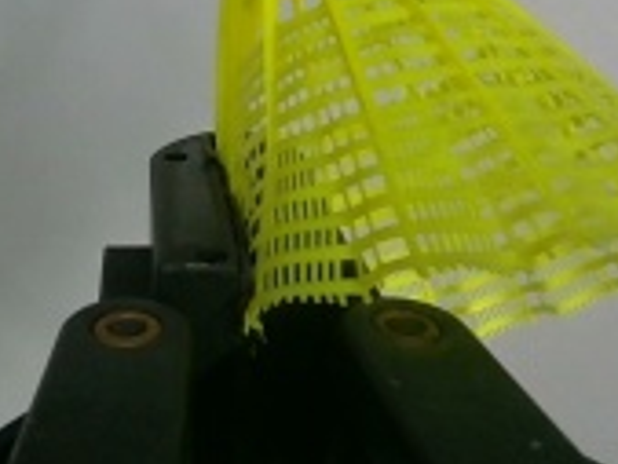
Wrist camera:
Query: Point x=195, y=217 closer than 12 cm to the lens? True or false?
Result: true
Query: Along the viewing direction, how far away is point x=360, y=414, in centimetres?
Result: 7 cm
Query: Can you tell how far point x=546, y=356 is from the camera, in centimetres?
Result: 27 cm
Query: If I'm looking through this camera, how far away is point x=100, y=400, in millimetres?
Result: 64 mm
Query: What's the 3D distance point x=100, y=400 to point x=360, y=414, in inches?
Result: 1 in
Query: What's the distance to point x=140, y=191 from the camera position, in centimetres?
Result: 24 cm
